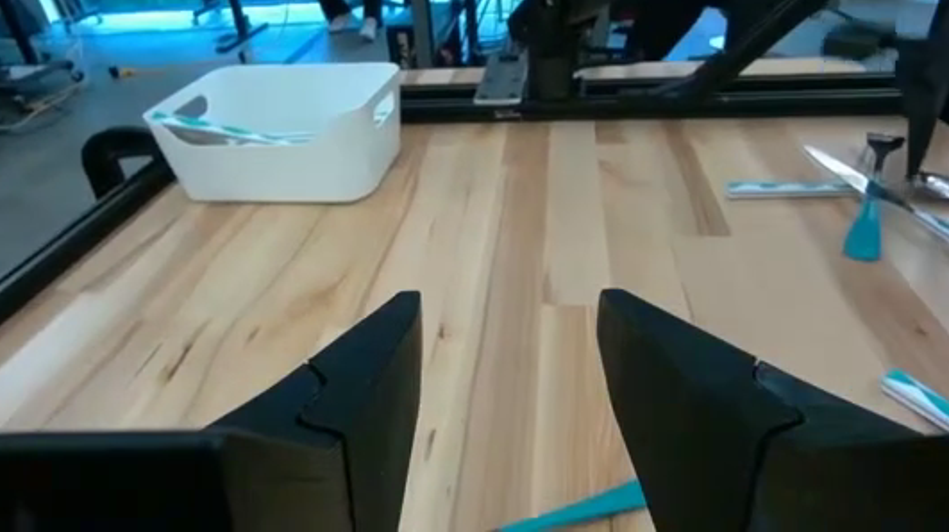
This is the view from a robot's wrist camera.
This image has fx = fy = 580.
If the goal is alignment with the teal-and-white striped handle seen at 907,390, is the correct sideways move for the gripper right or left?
Right
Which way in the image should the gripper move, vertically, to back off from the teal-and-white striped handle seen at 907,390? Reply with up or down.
Up
